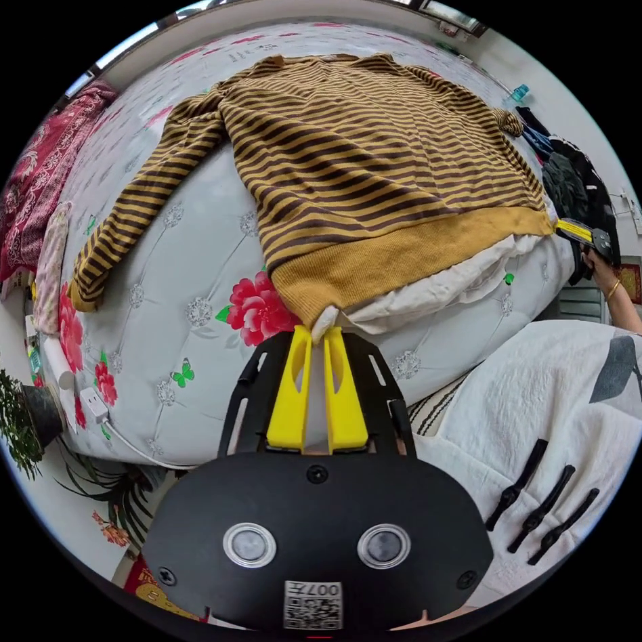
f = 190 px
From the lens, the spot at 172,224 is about 16.3 centimetres away.
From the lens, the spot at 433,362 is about 17.8 centimetres away.
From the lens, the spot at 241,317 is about 17.1 centimetres away.
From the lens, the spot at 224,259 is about 16.9 centimetres away.
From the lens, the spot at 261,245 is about 17.0 centimetres away.
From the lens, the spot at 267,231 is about 15.8 centimetres away.
